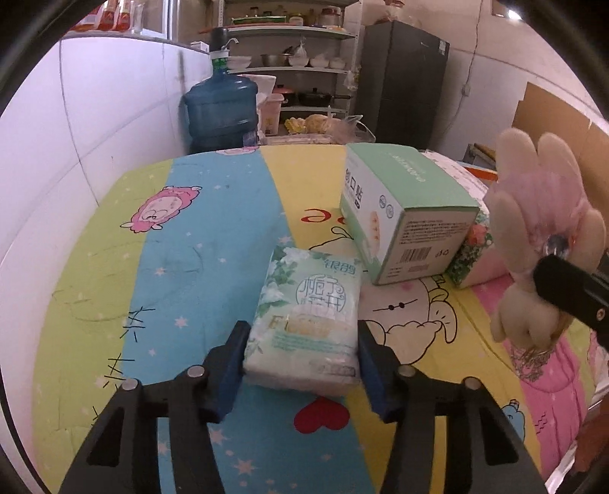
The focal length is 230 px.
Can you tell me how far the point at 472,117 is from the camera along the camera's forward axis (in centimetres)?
121.9

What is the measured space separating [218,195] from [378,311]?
18.3 cm

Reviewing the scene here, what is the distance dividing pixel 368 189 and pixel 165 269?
15.4cm

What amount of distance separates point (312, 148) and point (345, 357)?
0.298 metres

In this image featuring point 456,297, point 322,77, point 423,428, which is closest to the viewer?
point 423,428

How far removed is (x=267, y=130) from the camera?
1116 millimetres

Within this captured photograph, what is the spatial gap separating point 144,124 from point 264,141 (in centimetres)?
50.1

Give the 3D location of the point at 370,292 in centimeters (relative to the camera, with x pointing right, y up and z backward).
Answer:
(4.5, -1.7, -14.8)

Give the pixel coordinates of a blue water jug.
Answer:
[223, 110]

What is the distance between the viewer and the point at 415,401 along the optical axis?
2.32 inches

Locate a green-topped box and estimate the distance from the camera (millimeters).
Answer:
[404,205], 106 millimeters

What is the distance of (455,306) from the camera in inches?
5.58

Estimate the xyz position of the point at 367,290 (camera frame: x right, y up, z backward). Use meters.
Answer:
(0.042, -0.016, -0.149)

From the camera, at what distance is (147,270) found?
0.500 ft

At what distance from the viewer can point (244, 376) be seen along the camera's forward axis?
0.093 m

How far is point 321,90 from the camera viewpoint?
158.9 centimetres

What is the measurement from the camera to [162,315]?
0.129m

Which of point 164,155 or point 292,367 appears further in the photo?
point 164,155

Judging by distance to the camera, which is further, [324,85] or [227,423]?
[324,85]
